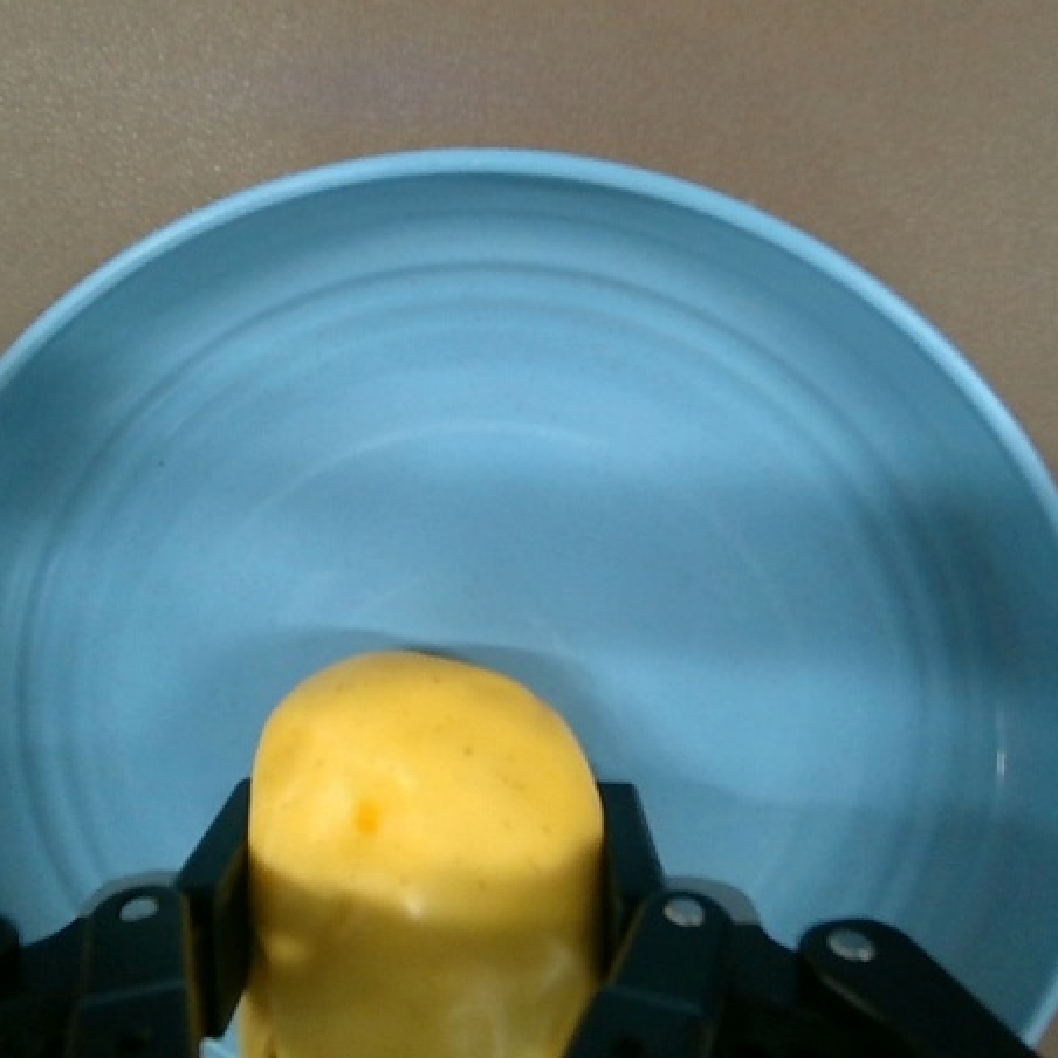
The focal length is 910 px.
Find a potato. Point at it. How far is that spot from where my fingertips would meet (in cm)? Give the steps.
Where the fingertips would meet: pixel (442, 829), depth ~ 16.4 cm
Potato: pixel (427, 822), depth ~ 12.6 cm
Ahead = object depth - fingertip depth = 12.6 - 16.4 = -3.8 cm
Right of the fingertips ~ 0.0 cm
Down from the fingertips ~ -1.5 cm
Straight-line distance = sqrt(ahead**2 + right**2 + down**2) = sqrt((-3.8)**2 + 0.0**2 + (-1.5)**2) = 4.1 cm
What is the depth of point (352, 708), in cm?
13.7
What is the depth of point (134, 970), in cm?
10.3
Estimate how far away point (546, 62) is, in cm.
14.6
